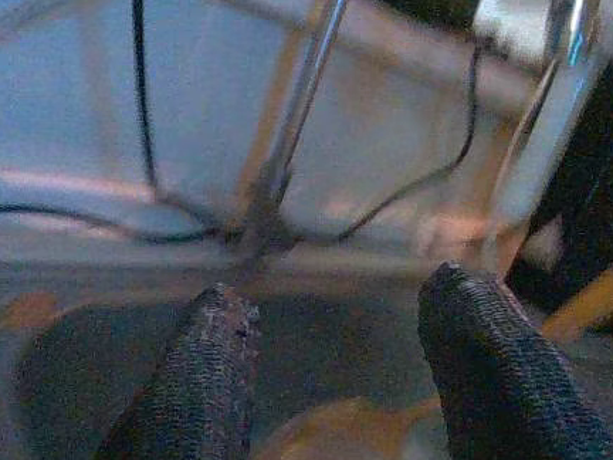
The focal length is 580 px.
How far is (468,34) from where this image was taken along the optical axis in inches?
22.99

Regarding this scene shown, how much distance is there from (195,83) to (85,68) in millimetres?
84

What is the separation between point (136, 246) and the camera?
0.456m

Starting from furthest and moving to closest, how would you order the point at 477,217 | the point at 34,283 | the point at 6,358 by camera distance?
the point at 477,217 > the point at 34,283 > the point at 6,358

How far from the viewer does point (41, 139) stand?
413 millimetres

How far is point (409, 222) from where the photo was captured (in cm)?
71.3

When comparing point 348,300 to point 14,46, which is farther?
point 348,300

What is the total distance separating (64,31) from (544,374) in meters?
0.396

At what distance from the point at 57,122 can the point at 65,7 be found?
0.079 m

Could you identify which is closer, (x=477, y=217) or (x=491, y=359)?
(x=491, y=359)

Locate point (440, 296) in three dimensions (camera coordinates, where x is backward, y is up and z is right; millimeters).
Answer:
(-95, -11, 22)

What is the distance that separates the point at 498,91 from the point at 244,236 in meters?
0.354

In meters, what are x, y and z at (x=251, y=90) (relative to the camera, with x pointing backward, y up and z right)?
(-0.488, 0.115, -0.046)

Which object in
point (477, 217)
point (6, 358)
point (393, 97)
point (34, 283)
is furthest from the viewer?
point (477, 217)

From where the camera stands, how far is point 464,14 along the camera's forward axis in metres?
0.569

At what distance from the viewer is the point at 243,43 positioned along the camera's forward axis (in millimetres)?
464

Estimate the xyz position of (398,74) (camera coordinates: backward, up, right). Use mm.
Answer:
(-583, 152, 90)

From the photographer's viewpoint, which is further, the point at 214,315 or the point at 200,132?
the point at 200,132

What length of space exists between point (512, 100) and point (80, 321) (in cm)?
54.9

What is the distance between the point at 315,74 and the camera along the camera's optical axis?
1.541 ft

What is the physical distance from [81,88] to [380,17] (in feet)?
0.859

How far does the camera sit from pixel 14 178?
1.341 ft

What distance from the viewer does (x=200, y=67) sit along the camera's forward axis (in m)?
0.453
